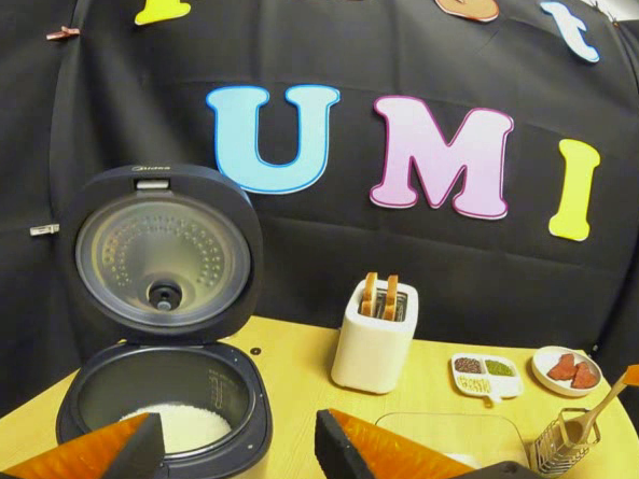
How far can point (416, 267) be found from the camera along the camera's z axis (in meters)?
0.790

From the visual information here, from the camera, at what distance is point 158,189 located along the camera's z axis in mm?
302

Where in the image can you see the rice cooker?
[165, 416]

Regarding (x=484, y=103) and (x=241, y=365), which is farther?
(x=484, y=103)

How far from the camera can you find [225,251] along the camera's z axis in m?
0.372

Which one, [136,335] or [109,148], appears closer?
[136,335]

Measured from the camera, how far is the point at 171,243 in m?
0.354

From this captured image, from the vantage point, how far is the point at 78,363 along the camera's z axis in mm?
879

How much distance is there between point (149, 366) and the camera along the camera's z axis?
1.223ft

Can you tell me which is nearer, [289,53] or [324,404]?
[324,404]

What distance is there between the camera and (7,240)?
0.628 meters

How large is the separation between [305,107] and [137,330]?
26.04 inches

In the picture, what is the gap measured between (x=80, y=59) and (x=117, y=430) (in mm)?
1166

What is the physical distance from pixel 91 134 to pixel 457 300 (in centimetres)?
111.8

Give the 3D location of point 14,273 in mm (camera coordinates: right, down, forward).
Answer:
(-812, 95, 656)

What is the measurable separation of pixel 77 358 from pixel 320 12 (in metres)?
1.423

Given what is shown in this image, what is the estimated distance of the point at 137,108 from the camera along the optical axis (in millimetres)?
786

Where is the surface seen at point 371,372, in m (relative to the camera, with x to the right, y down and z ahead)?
(0.097, 0.251, 0.539)
